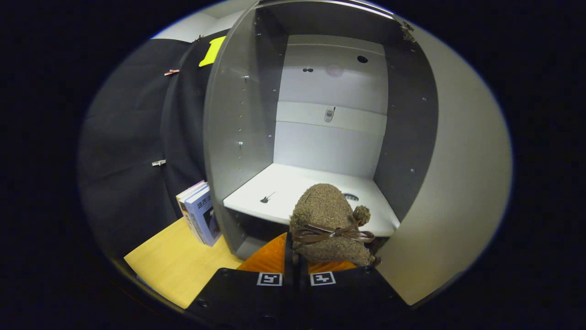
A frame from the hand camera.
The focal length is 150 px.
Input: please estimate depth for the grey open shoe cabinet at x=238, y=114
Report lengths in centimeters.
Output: roughly 25.7 centimeters
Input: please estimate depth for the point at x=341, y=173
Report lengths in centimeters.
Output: roughly 46.4 centimeters
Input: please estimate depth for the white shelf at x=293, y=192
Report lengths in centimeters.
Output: roughly 32.0 centimeters
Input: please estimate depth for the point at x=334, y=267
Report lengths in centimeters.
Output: roughly 7.9 centimeters
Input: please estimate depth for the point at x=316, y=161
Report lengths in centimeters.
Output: roughly 47.3 centimeters
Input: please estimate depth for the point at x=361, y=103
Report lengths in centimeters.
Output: roughly 36.7 centimeters
